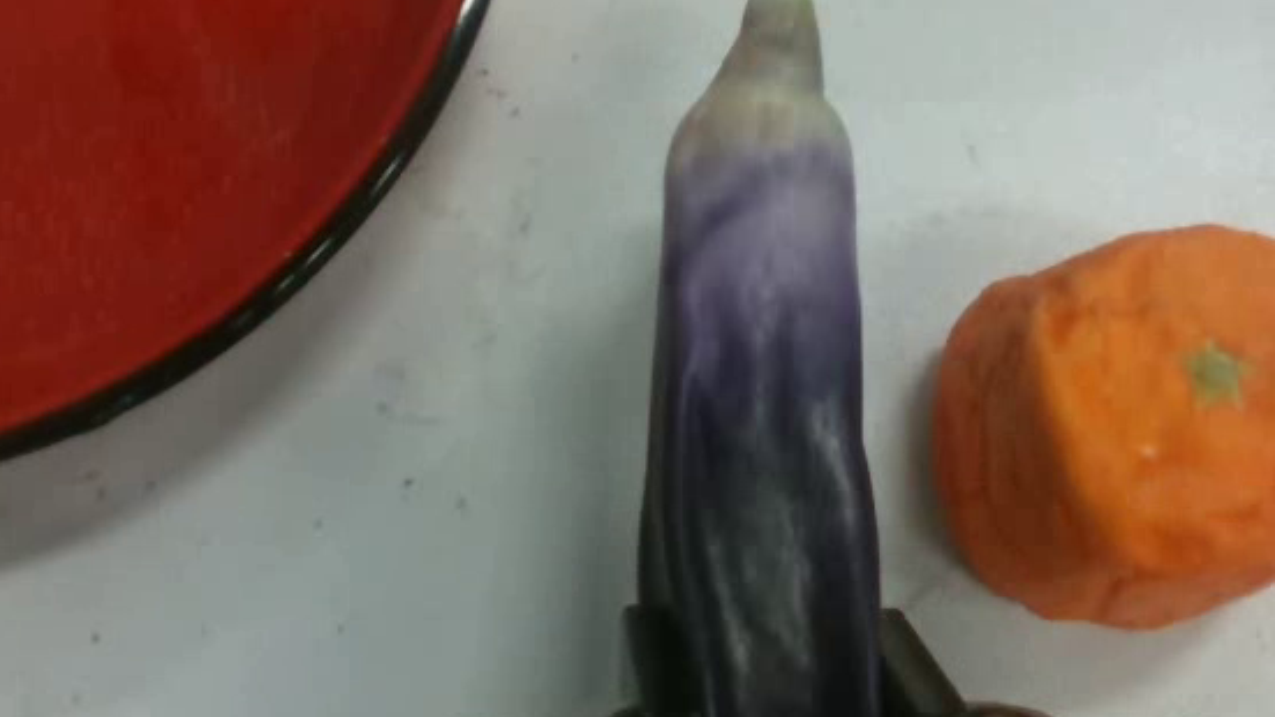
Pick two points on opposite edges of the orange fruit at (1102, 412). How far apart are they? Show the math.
True span ≈ 6.1 cm
Opposite edges: (1102, 246), (1102, 625)
Span in the image = 625 - 246 = 379 px
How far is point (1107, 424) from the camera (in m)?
0.199
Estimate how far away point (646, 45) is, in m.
0.273
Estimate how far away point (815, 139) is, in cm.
18.1
